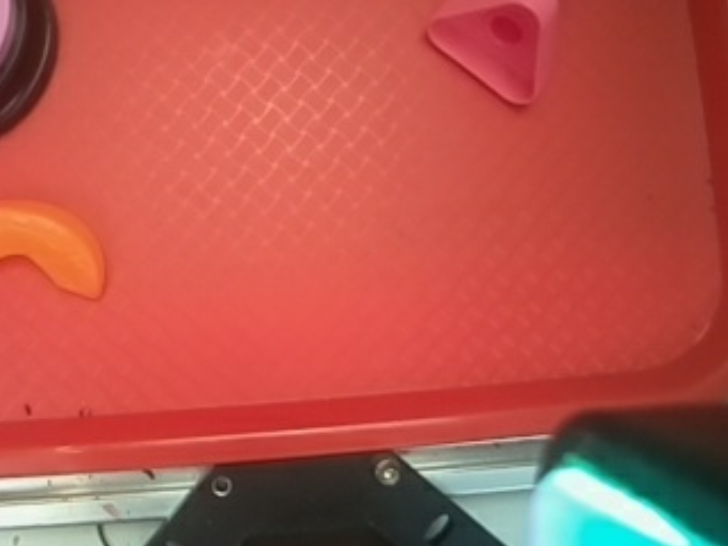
If you measured straight from the spot at column 155, row 28 to the spot at column 117, row 183 with a ruler, what would you get? A rough figure will do.
6 cm
What's the camera's distance to the spot at column 155, row 28? A rough figure will do.
27 cm
At what distance from the camera does the spot at column 212, row 508 appear? A rough figure will do.
26 cm
Now find how far the spot at column 540, row 296 is from the spot at column 381, row 269. A rough figure will do.
6 cm
